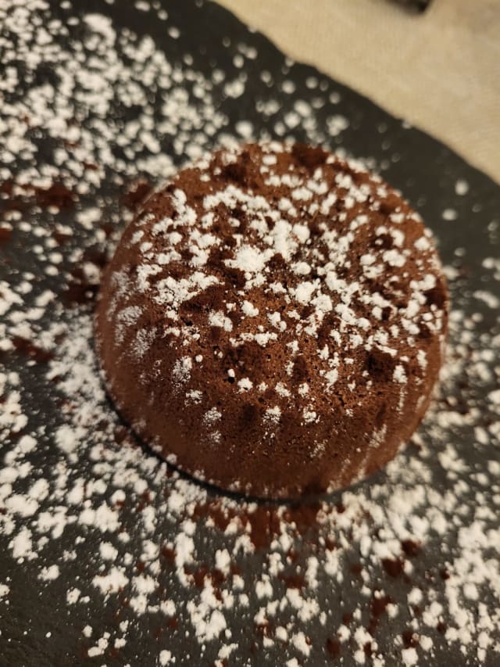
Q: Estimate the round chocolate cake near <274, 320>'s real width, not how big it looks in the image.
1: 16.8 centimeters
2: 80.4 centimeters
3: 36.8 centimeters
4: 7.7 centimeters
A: 4: 7.7 centimeters
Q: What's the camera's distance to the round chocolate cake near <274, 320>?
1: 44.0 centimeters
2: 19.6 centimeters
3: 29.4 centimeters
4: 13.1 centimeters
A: 2: 19.6 centimeters
